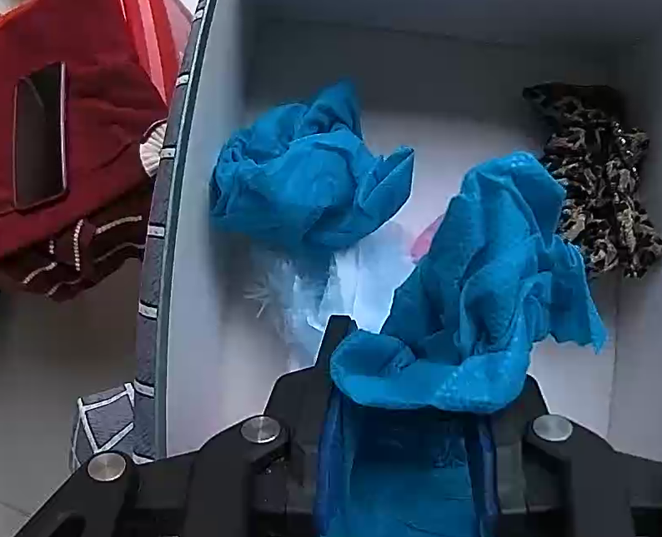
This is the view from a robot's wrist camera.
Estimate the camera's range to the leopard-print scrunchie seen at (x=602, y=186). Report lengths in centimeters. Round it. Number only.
20
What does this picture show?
It shows a black gripper with a crumpled blue cloth at its jaws, above a pale container holding a few other soft or crumpled items.
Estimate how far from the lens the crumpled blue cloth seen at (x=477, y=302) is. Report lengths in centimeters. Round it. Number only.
8
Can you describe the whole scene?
A black gripper is over a pale, box-like container, with a crumpled blue cloth at its jaws. Inside the container are another crumpled blue cloth, something clear and plastic-looking, a bit of something pink, and a bunched dark fabric item with a tan animal-print pattern. Outside it on the left, a dark phone lies on red fabric.
